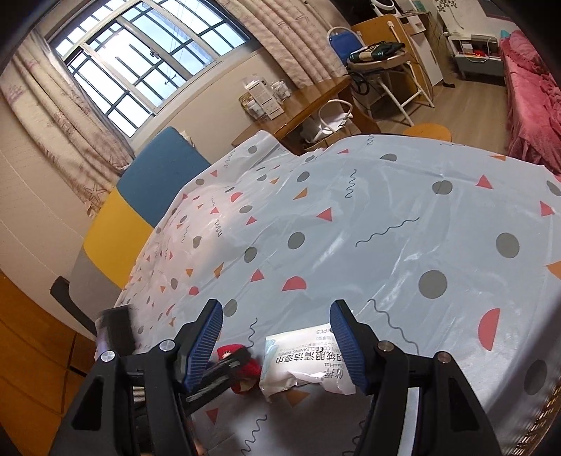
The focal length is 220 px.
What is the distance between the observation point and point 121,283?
0.883 m

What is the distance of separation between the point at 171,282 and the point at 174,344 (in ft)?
1.727

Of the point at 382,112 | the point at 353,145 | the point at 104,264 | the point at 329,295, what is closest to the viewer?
the point at 329,295

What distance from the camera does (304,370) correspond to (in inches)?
6.91

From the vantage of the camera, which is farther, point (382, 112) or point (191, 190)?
point (382, 112)

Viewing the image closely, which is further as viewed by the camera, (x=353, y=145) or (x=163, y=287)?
(x=163, y=287)

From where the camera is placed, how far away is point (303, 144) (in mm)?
900

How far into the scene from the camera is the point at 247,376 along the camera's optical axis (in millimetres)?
221

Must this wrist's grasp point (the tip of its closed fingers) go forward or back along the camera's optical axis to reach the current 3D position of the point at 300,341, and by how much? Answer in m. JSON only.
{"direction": "forward", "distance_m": 0.079}

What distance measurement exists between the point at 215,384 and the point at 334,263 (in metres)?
0.200

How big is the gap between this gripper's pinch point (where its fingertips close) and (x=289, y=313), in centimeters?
15.0

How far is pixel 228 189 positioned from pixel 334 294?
1.575ft

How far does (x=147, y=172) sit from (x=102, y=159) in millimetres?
314

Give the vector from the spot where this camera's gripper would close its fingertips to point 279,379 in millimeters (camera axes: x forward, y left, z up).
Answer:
(55, -2, -98)

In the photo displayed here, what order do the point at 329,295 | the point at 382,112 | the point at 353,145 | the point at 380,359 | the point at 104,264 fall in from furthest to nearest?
the point at 382,112 > the point at 104,264 > the point at 353,145 > the point at 329,295 > the point at 380,359

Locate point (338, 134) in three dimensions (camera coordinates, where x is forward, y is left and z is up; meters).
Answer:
(0.785, -0.262, 0.457)

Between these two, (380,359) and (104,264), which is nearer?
(380,359)

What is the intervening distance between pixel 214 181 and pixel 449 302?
0.719 meters

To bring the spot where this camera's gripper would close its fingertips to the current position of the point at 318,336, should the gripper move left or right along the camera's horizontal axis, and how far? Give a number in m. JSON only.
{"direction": "right", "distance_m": 0.042}

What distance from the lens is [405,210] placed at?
0.242 m

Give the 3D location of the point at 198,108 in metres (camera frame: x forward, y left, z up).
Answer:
(0.995, 0.439, 0.779)

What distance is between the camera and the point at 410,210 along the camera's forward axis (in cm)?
23.7

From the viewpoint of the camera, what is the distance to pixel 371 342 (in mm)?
76

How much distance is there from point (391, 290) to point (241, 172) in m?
0.617

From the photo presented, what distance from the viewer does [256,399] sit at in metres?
0.215

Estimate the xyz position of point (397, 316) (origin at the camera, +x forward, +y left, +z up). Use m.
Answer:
(0.181, -0.120, -0.072)

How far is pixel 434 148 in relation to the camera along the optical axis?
10.13 inches
